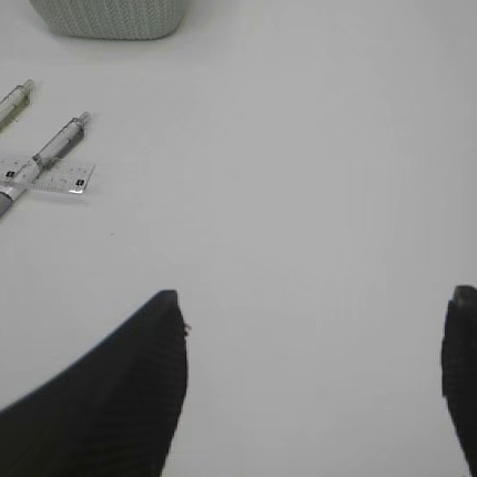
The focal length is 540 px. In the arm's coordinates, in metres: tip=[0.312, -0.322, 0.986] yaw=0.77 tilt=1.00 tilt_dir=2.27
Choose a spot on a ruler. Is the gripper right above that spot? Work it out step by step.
Ruler: at (28, 176)
Spot straight below the gripper: (264, 451)
Offset right in the image ≈ -0.176 m
Offset up in the image ≈ 0.183 m
Image right, in the arm's axes = (cos(yaw), sin(yaw)) = (cos(0.77), sin(0.77)) = (0.718, 0.696)
Image up, in the arm's axes = (-sin(yaw), cos(yaw)) = (-0.696, 0.718)
Move = offset right * image right + offset up * image up = -0.176 * (0.718, 0.696) + 0.183 * (-0.696, 0.718) = (-0.254, 0.009) m
Target = tip + move = (0.312, -0.322) + (-0.254, 0.009) = (0.058, -0.313) m
Distance to move = sqrt((-0.254)^2 + 0.009^2) = 0.254 m
Lined up (within 0.02 m)? 0.254 >= 0.02, so no
